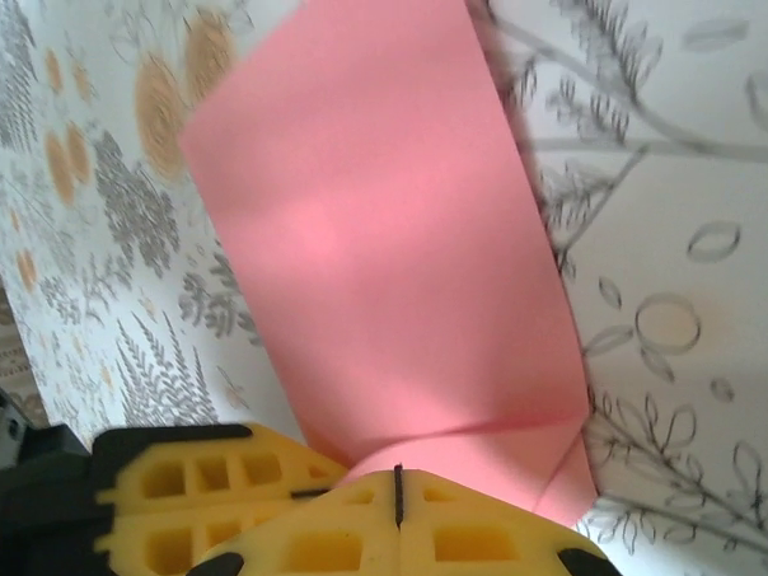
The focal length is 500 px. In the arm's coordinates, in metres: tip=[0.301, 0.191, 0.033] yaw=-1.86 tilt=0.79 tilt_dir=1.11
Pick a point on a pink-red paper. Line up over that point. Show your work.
Pink-red paper: at (354, 158)
Where the gripper would land: (467, 446)
Gap right in the image: about -0.030 m
Gap up in the image: about 0.060 m
Image right, in the arm's axes = (cos(yaw), sin(yaw)) = (cos(-1.86), sin(-1.86)) = (-0.285, -0.958)
Image up, in the arm's axes = (-sin(yaw), cos(yaw)) = (0.958, -0.285)
Move = gap right * image right + gap up * image up = -0.030 * (-0.285, -0.958) + 0.060 * (0.958, -0.285) = (0.066, 0.012) m
New position = tip + move = (0.301, 0.191) + (0.066, 0.012) = (0.367, 0.203) m
Distance to move = sqrt(0.066^2 + 0.012^2) = 0.067 m
Lined up to begin with (within 0.02 m)? 0.067 >= 0.02, so no
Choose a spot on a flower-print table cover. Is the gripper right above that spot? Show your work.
Flower-print table cover: at (652, 108)
Where the gripper would land: (467, 446)
Gap right in the image: about 0.028 m
Gap up in the image: about 0.067 m
Image right, in the arm's axes = (cos(yaw), sin(yaw)) = (cos(-1.86), sin(-1.86)) = (-0.285, -0.958)
Image up, in the arm's axes = (-sin(yaw), cos(yaw)) = (0.958, -0.285)
Move = gap right * image right + gap up * image up = 0.028 * (-0.285, -0.958) + 0.067 * (0.958, -0.285) = (0.056, -0.046) m
New position = tip + move = (0.301, 0.191) + (0.056, -0.046) = (0.357, 0.145) m
Distance to move = sqrt(0.056^2 + (-0.046)^2) = 0.072 m
Lined up (within 0.02 m)? 0.072 >= 0.02, so no
